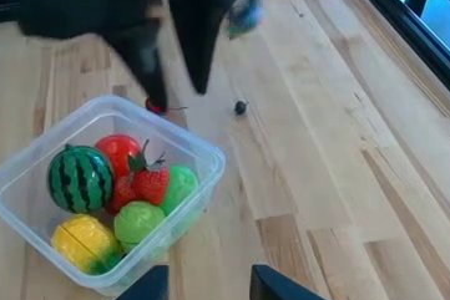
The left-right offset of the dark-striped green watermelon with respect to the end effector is ten centimetres to the left.
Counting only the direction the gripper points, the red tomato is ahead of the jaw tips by thirty centimetres.
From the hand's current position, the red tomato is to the left.
